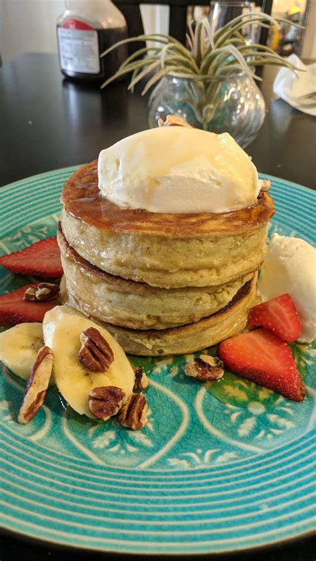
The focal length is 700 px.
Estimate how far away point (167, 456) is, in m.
0.284
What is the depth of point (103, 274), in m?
0.315
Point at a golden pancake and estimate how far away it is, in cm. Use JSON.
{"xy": [163, 237], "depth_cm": 29.5}
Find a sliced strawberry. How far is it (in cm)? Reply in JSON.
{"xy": [263, 362], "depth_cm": 32.1}
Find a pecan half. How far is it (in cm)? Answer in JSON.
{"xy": [37, 385], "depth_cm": 29.5}
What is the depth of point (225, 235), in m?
0.300
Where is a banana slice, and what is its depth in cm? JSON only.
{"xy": [69, 364], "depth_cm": 30.3}
